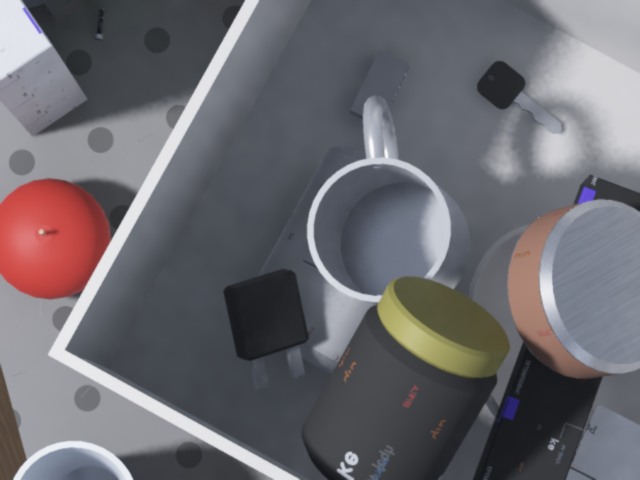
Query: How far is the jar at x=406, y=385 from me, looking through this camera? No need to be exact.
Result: 4 ft.
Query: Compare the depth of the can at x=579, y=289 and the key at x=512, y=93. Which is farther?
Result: The key.
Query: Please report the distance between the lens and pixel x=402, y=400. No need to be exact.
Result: 4 ft.
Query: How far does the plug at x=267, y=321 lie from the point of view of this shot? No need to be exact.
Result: 4 ft.
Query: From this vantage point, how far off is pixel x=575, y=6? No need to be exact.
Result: 4 ft.
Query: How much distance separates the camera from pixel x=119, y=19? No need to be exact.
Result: 4 ft.
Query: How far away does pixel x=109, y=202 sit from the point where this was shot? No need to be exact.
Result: 4 ft.
